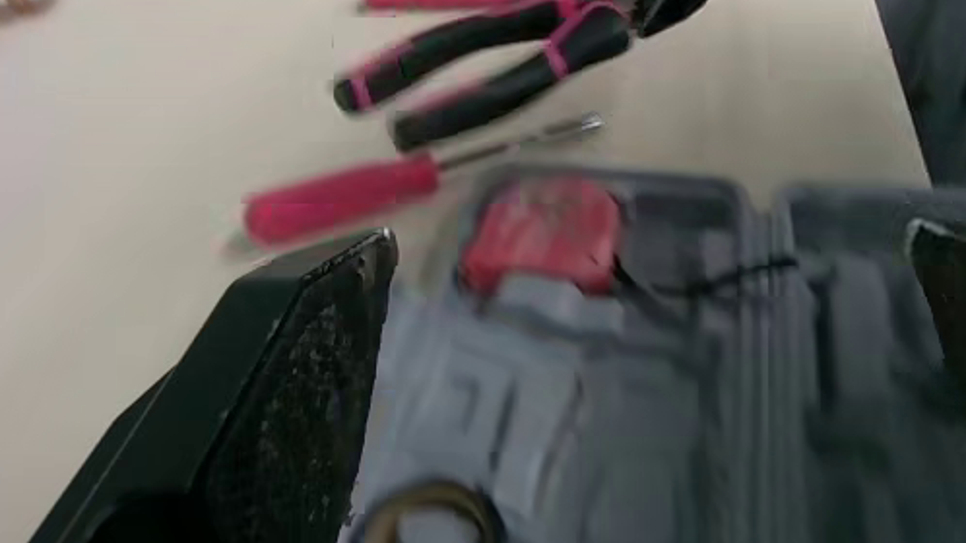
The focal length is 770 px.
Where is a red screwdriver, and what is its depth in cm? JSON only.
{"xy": [340, 198], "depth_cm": 33.2}
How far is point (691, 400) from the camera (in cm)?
24.8
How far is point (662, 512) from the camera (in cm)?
22.1
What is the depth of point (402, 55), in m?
0.285
